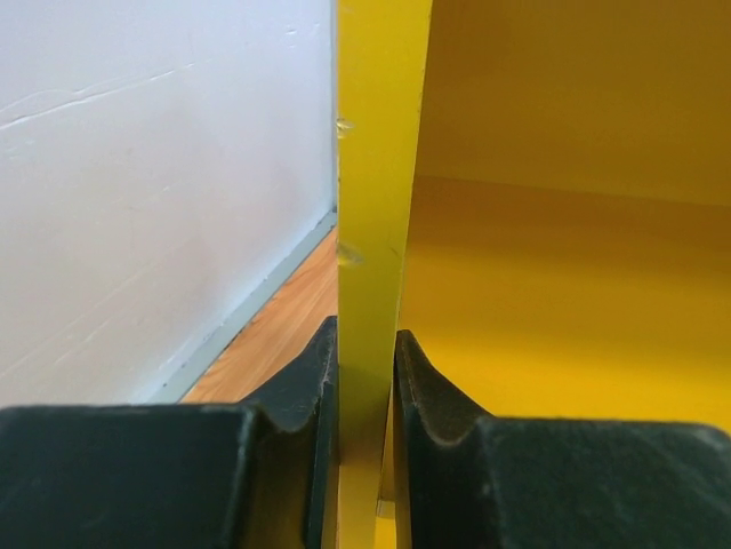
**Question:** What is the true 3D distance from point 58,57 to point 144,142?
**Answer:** About 3.0 in

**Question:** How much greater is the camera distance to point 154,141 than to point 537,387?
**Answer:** About 6.1 in

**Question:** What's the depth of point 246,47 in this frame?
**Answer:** About 15.5 in

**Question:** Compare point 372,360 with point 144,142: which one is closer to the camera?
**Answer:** Point 372,360

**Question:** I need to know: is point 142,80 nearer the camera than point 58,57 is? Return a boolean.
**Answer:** False

